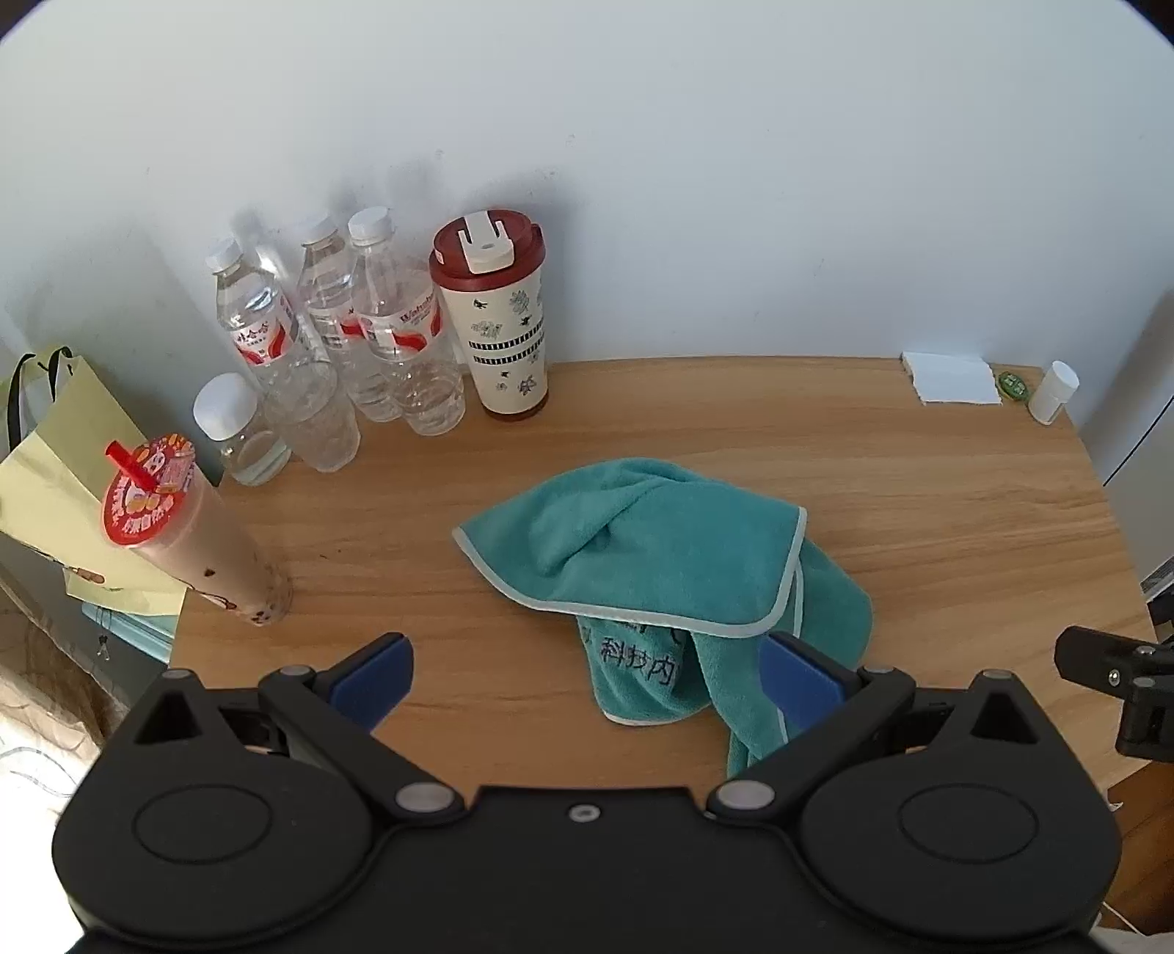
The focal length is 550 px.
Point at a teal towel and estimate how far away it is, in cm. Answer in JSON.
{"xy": [674, 568], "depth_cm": 34.5}
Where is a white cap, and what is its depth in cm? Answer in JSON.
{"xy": [226, 402], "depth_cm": 41.3}
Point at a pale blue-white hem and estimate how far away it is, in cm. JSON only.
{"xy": [735, 630], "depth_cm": 31.8}
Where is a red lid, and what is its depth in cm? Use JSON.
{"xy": [458, 243], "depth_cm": 35.7}
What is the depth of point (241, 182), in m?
0.333
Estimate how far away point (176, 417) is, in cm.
56.5
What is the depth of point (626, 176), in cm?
37.0
